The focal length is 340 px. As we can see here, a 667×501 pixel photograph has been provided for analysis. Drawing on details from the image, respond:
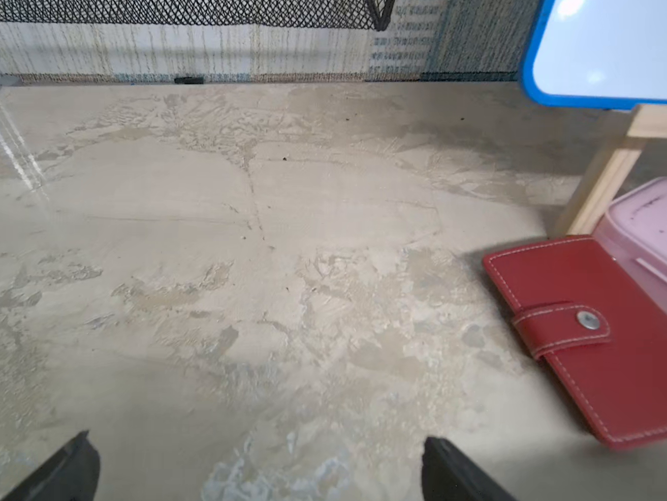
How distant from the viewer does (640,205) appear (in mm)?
257

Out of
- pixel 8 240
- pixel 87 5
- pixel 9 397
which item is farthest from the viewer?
pixel 87 5

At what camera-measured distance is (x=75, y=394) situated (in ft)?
0.493

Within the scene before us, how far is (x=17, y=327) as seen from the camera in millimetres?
164

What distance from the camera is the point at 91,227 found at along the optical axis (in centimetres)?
21.6

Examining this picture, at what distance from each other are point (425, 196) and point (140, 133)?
0.254m

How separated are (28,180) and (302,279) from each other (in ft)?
0.773

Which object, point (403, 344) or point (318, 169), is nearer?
point (403, 344)

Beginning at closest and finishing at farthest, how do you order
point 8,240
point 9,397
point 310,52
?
1. point 9,397
2. point 8,240
3. point 310,52

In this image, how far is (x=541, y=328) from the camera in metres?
0.205

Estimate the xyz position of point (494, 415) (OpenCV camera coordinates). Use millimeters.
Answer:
(76, 77, 186)

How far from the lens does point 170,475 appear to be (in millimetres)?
140

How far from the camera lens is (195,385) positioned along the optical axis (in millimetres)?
166

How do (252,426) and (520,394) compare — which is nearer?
(252,426)

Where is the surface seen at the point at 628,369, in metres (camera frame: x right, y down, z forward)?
(0.139, 0.055, 0.197)

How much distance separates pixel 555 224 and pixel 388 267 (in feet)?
0.399

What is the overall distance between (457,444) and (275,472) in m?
0.087

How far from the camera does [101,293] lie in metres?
0.187

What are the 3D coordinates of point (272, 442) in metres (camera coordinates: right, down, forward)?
(-0.030, 0.085, 0.157)

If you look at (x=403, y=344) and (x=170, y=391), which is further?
(x=403, y=344)

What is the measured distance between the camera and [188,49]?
358mm

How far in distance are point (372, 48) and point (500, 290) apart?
0.982ft

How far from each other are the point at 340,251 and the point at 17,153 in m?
0.289
